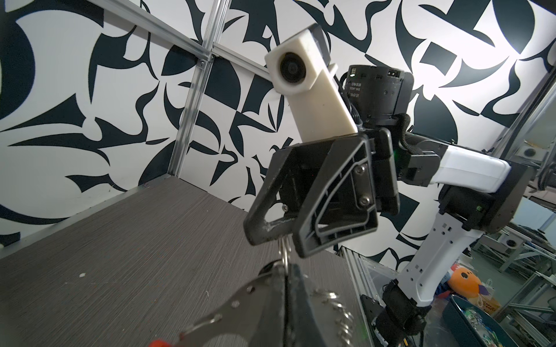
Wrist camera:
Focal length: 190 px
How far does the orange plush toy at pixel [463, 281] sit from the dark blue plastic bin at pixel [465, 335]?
248 millimeters.
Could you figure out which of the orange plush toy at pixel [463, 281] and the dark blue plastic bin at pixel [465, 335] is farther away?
The orange plush toy.
